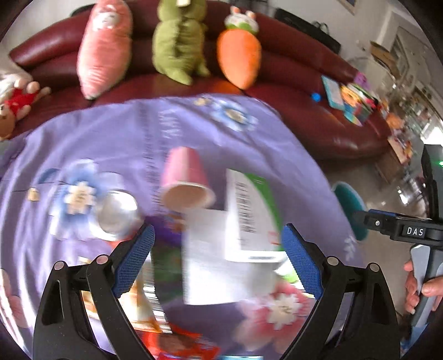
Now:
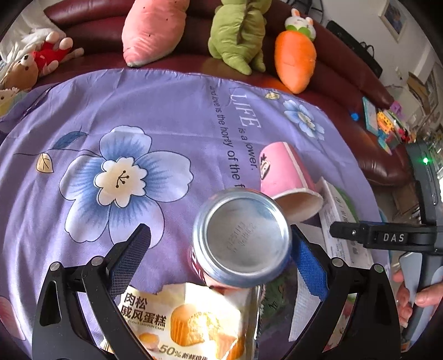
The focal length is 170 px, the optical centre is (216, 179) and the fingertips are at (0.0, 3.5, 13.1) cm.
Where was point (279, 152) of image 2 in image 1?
[175, 156]
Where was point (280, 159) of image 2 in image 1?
[173, 162]
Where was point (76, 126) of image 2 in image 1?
[50, 165]
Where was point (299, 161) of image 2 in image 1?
[194, 160]
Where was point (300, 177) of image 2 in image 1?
[180, 174]
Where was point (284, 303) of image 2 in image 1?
[178, 271]
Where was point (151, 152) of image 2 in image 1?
[97, 174]
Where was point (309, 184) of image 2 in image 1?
[193, 177]
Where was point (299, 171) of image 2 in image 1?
[184, 169]
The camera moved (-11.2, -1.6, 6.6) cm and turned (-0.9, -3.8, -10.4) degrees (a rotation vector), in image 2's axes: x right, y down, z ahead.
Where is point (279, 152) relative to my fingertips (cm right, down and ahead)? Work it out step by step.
In image 1: (175, 156)
Lens distortion: small
Without the rotation = (175, 156) rotated by (0.9, 3.8, 10.4) degrees = (192, 148)
Disparity in x = 192 - 279 = -87 px
Pixels from centre = 192 - 216 = -24 px
Depth = (focal length * move right - pixels from centre * move ahead) / disparity = (170 * (-11.2) - (-24) * 6.6) / (-87) = (-1904 - (-158.4)) / (-87) = -1745.6 / (-87) = 20.1 cm
Right of the camera ~ 7.8 cm
Down from the camera ~ -3.5 cm
Offset = (right, down, depth) - fingertips = (7.8, -3.5, 20.1) - (0.0, 3.5, 13.1) = (7.8, -7.0, 7.0) cm
Between the fingers? no
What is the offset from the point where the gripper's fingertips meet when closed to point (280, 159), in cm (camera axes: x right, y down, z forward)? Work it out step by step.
In image 1: (173, 162)
Lens distortion: small
Without the rotation = (173, 162) rotated by (0.9, 3.8, 10.4) degrees = (189, 153)
Disparity in x = 189 - 280 = -91 px
Pixels from centre = 189 - 216 = -27 px
Depth = (focal length * move right - pixels from centre * move ahead) / disparity = (170 * (-11.2) - (-27) * 6.6) / (-91) = (-1904 - (-178.2)) / (-91) = -1725.8 / (-91) = 19.0 cm
Right of the camera ~ 7.6 cm
Down from the camera ~ -2.4 cm
Offset = (right, down, depth) - fingertips = (7.6, -2.4, 19.0) - (0.0, 3.5, 13.1) = (7.6, -5.9, 5.9) cm
Between the fingers? no
